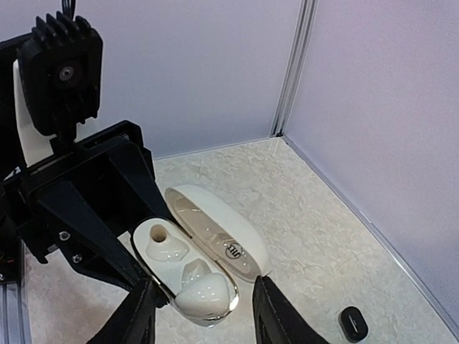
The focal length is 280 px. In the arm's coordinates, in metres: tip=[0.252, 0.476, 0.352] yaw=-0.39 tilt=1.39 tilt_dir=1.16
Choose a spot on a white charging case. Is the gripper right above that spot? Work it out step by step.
White charging case: pixel (216, 244)
Where the gripper would land: (203, 290)
Error right in the image ≈ 0.005 m
Error up in the image ≈ 0.019 m
Image right, in the arm's axes = (cos(yaw), sin(yaw)) = (cos(-0.39), sin(-0.39)) = (0.925, -0.380)
Image up, in the arm's axes = (-sin(yaw), cos(yaw)) = (0.380, 0.925)
Move = error right × image right + error up × image up = 0.005 × (0.925, -0.380) + 0.019 × (0.380, 0.925) = (0.012, 0.016) m
Goal = tip + move = (0.252, 0.476) + (0.012, 0.016) = (0.264, 0.492) m
Length of the move = √(0.012² + 0.016²) = 0.02000 m
Lined up (within 0.02 m)? 0.02000 ≥ 0.02, so no
